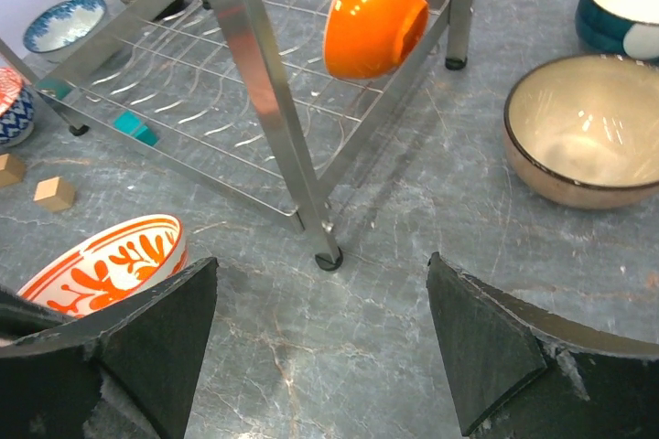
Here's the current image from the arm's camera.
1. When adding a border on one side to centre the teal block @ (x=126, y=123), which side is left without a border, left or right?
right
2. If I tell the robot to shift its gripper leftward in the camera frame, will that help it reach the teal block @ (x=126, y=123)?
yes
